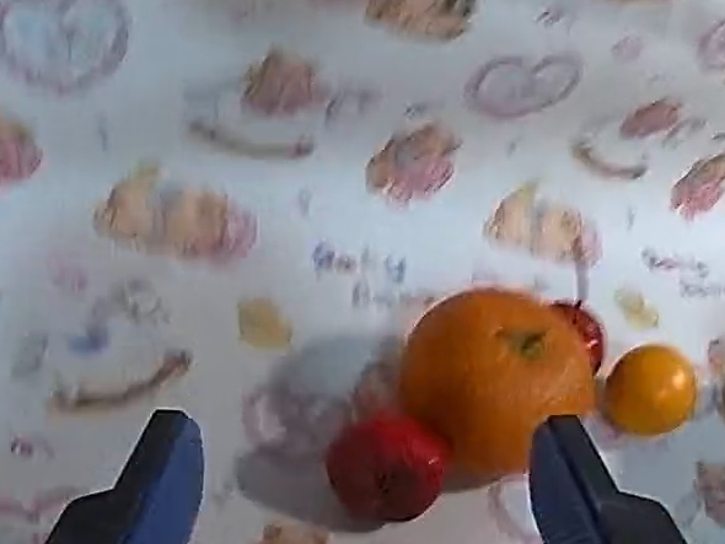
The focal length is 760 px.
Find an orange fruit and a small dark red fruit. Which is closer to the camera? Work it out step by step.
Orange fruit: at (648, 391), depth ≈ 20.2 cm
Small dark red fruit: at (388, 468), depth ≈ 16.5 cm
Depths: 16.5 < 20.2
Closer: small dark red fruit
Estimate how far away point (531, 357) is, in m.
0.178
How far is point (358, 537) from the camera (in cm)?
17.2
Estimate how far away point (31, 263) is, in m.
0.208
